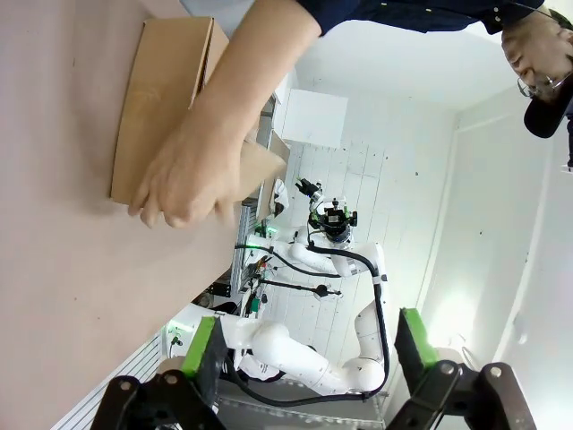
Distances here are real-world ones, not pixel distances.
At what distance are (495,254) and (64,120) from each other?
239.2cm

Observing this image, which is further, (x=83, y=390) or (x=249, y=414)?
(x=249, y=414)

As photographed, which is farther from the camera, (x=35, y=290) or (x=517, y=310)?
(x=517, y=310)

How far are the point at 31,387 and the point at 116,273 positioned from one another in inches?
8.53

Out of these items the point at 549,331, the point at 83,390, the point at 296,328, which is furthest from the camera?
the point at 296,328

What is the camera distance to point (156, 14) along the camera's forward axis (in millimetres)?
370

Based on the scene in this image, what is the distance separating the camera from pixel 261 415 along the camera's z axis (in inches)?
118.00

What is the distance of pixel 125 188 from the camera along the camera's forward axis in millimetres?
376

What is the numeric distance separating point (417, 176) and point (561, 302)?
2.099 meters

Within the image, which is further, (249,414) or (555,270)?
(249,414)

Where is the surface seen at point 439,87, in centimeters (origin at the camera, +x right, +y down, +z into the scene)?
(131.1, -113.6, 241.9)

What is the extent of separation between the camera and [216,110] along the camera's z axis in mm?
306

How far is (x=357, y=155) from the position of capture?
3.176m

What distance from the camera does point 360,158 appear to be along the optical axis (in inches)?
124.98

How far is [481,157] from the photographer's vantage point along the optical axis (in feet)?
7.628

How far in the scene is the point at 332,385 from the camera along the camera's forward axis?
94.4cm

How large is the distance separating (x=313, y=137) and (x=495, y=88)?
5.038 ft

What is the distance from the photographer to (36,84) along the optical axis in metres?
0.215

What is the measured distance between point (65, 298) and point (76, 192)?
0.128m

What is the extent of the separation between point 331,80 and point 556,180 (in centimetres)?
222.7

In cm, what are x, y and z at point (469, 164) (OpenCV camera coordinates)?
(162.3, -49.1, 253.9)

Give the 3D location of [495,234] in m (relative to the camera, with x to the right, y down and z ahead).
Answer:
(1.486, 0.103, 1.978)

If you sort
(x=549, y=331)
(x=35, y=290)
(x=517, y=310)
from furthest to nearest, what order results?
(x=517, y=310), (x=549, y=331), (x=35, y=290)
